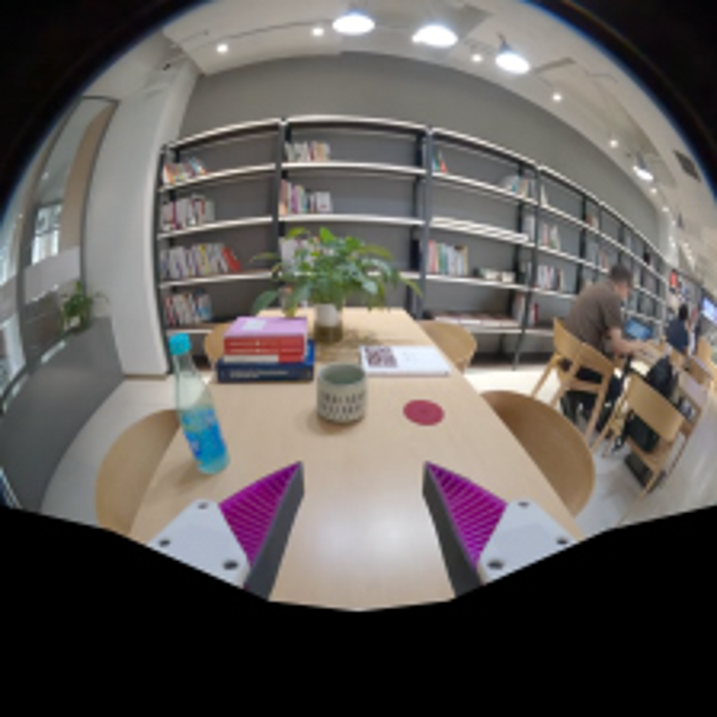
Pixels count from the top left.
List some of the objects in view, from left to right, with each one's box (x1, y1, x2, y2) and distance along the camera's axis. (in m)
- black metal bookshelf: [154, 115, 669, 365]; 1.979 m
- blue plastic bottle: [170, 333, 230, 474]; 0.344 m
- wooden chair: [205, 323, 230, 368]; 1.004 m
- dark blue book: [214, 339, 314, 384]; 0.646 m
- red book: [221, 246, 243, 272]; 1.936 m
- gray patterned cup: [317, 365, 365, 423]; 0.500 m
- red round coaster: [403, 400, 445, 426]; 0.584 m
- wooden chair: [419, 320, 477, 371]; 1.179 m
- wooden chair: [483, 391, 595, 515]; 0.537 m
- wooden chair: [531, 320, 615, 442]; 1.319 m

